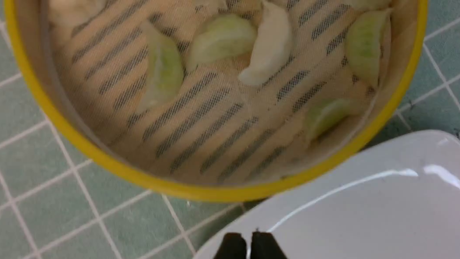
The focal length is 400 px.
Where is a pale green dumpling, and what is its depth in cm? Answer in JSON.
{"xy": [224, 38], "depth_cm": 25.4}
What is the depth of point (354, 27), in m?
0.27
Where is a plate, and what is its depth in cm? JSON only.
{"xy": [398, 218], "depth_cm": 28.9}
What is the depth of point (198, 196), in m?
0.22
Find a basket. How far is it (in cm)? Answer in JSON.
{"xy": [213, 147], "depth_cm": 26.7}
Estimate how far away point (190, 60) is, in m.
0.27
